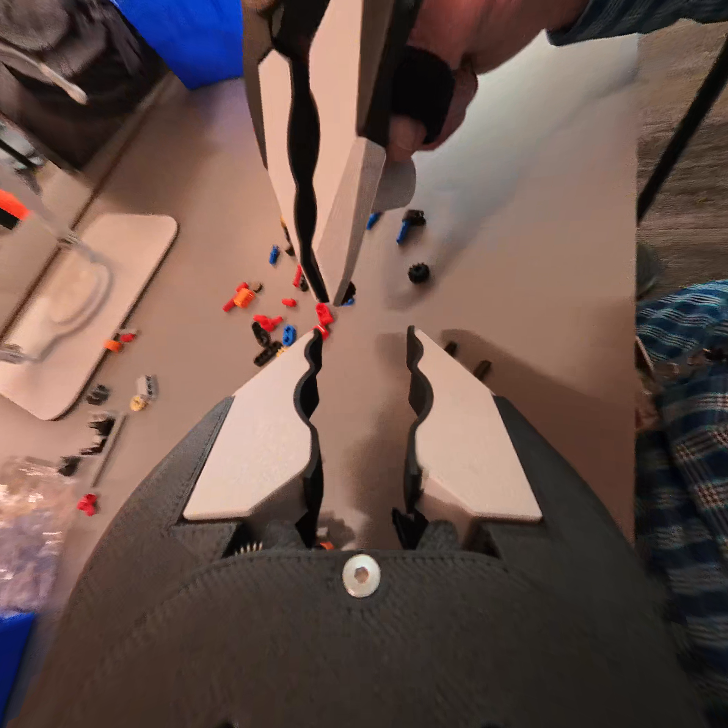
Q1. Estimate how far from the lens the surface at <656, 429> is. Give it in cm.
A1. Around 15.9cm

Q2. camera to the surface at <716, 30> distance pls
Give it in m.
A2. Around 1.066m

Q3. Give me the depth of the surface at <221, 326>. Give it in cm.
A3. Around 24.4cm

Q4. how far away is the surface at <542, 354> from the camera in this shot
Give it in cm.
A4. Around 15.8cm

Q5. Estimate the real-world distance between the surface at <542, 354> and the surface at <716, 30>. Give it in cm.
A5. Around 186.1cm

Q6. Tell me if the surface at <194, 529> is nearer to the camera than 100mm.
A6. Yes

